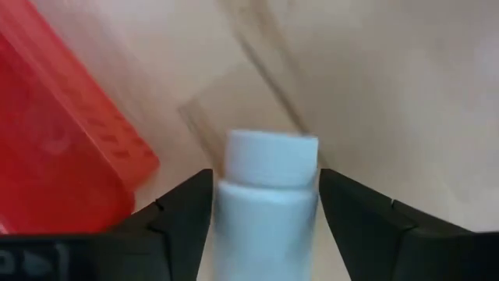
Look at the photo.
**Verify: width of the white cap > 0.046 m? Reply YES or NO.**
NO

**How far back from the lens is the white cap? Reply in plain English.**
I'd estimate 0.10 m.

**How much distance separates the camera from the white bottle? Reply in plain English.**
0.09 m or so.

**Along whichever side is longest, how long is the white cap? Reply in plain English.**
Looks like 0.04 m.

